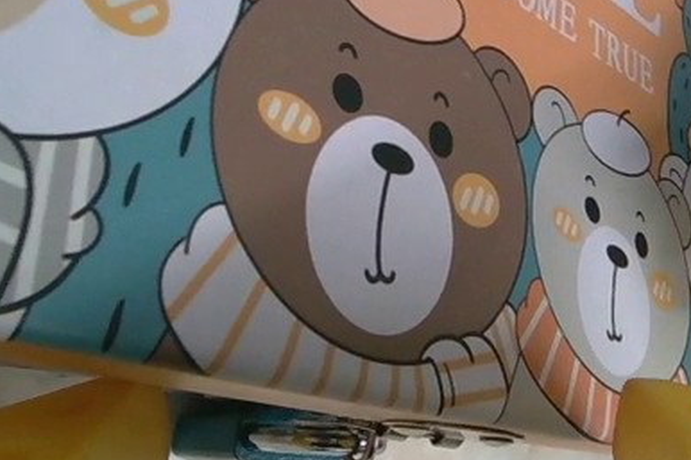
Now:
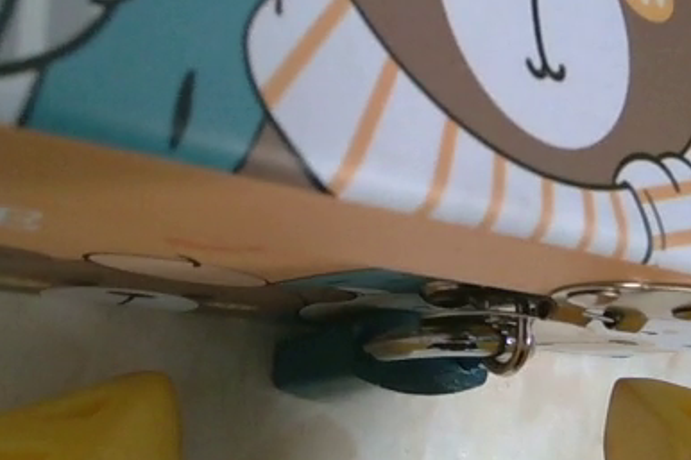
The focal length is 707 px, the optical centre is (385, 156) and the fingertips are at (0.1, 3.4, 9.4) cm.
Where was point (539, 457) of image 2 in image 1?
out of view
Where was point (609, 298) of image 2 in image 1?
[425, 429]
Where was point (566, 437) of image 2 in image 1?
out of view
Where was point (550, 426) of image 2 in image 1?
out of view
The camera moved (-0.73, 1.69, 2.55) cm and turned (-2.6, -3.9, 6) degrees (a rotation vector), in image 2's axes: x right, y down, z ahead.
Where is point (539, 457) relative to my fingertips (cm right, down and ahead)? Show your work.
In image 1: out of view, so can't triangulate
Depth by eye ≈ 13.9 cm
Right of the camera = (x - centre x) × depth / focal length = (539 - 385) × 13.9 / 707 = 3.0 cm
Down from the camera = (y - centre y) × depth / focal length = (457 - 156) × 13.9 / 707 = 5.9 cm
Offset = (right, down, depth) - fingertips = (3.0, 5.9, 13.9) - (0.1, 3.4, 9.4) = (2.9, 2.5, 4.5) cm
Would closing now pinch that exact spot? no
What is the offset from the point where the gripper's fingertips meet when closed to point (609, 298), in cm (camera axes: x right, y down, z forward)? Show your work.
In image 1: (425, 429)
Lens distortion: small
With the camera's turn undone = (425, 429) rotated by (2.6, 3.9, -6) degrees = (499, 387)
Disparity in x = 499 - 609 = -110 px
Pixels from centre = 499 - 385 = 114 px
Depth = (focal length × move right - pixels from centre × move ahead) / disparity = (707 × (-0.73) - 114 × 2.55) / (-110) = (-516.11 - 290.7) / (-110) = -806.81 / (-110) = 7.3 cm
Right of the camera = (x - centre x) × depth / focal length = (609 - 385) × 7.3 / 707 = 2.3 cm
Down from the camera = (y - centre y) × depth / focal length = (298 - 156) × 7.3 / 707 = 1.5 cm
Offset = (right, down, depth) - fingertips = (2.3, 1.5, 7.3) - (0.1, 3.4, 9.4) = (2.2, -1.9, -2.1) cm
Would closing now pinch that exact spot? no
